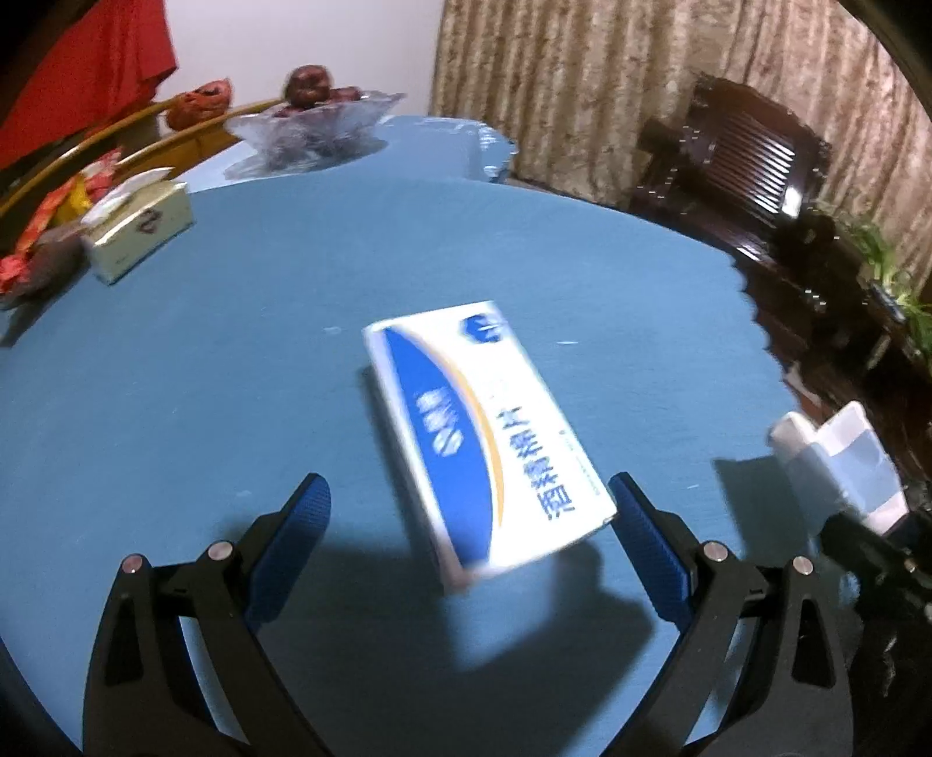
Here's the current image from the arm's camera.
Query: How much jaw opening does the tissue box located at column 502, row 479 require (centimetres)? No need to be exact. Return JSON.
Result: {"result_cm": 5}
